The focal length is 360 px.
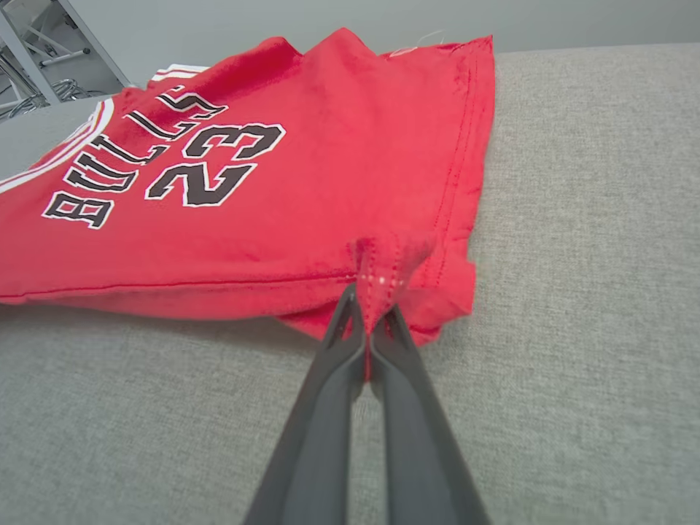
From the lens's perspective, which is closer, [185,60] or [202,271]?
[202,271]

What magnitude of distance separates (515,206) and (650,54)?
18.3 centimetres

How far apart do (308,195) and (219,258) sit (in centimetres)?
6.1

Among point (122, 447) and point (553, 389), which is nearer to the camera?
point (553, 389)

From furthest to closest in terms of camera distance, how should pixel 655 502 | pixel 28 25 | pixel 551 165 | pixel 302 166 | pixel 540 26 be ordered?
1. pixel 28 25
2. pixel 540 26
3. pixel 302 166
4. pixel 551 165
5. pixel 655 502

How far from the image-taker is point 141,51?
67.2 cm

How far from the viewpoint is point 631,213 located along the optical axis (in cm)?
16.1

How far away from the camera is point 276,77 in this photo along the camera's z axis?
1.060ft

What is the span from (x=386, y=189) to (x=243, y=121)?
155 mm

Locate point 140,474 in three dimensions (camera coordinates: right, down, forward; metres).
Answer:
(-0.089, 0.090, 0.150)

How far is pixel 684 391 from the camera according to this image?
119mm

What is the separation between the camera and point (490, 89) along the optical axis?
0.765 ft

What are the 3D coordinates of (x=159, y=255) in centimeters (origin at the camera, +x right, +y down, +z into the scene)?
(-10.5, -0.4, 19.7)

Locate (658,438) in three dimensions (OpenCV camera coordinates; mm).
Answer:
(102, 58, 113)

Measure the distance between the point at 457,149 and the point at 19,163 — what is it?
1.484ft

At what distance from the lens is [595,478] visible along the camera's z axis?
0.112 meters

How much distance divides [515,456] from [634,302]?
0.078 m

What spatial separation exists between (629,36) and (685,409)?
1.520 feet

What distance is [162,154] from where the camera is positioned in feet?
0.912

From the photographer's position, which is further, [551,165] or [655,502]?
[551,165]

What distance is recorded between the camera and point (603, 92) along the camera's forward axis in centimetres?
21.6

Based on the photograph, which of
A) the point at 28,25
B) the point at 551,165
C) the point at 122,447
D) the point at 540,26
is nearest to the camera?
the point at 122,447

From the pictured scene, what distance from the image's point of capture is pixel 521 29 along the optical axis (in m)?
0.426
